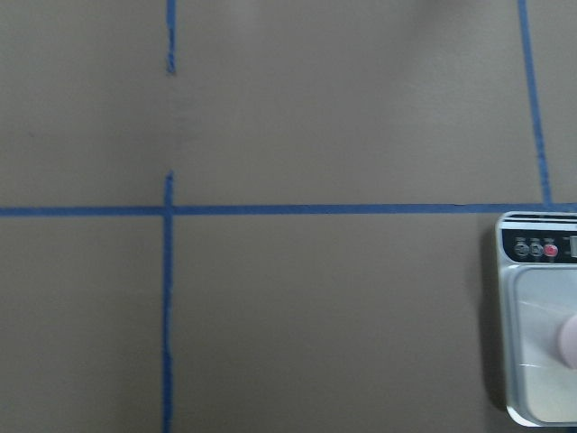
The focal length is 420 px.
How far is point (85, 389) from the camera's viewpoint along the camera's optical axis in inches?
16.02

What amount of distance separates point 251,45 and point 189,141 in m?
0.127

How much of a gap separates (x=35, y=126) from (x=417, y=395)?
480 millimetres

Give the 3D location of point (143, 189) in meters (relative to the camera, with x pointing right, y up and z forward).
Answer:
(-0.151, 0.030, 0.436)

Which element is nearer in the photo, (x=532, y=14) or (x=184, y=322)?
(x=184, y=322)

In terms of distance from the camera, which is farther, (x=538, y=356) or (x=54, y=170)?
(x=54, y=170)

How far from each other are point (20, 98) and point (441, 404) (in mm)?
537

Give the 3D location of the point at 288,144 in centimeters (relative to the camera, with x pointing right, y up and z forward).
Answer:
(-0.1, 7.9, 44.7)

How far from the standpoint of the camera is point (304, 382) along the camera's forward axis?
1.357ft

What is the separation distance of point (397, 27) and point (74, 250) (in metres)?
0.421

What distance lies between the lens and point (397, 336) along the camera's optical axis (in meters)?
0.421

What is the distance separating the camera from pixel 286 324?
16.58 inches

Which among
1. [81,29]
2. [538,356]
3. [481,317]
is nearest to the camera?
[538,356]

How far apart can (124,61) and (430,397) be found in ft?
1.548

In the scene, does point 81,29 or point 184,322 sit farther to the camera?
point 81,29

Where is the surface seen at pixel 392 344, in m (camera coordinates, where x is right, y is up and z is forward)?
(0.104, -0.125, 0.421)

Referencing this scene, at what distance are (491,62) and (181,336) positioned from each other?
0.444 metres

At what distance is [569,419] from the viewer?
0.383 m

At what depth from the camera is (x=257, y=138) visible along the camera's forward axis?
1.467 ft

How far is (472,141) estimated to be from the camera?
453mm

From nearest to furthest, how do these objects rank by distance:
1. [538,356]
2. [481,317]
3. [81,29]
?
1. [538,356]
2. [481,317]
3. [81,29]

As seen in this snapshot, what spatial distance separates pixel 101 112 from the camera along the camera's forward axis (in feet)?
1.462

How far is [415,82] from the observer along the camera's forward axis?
46.1cm
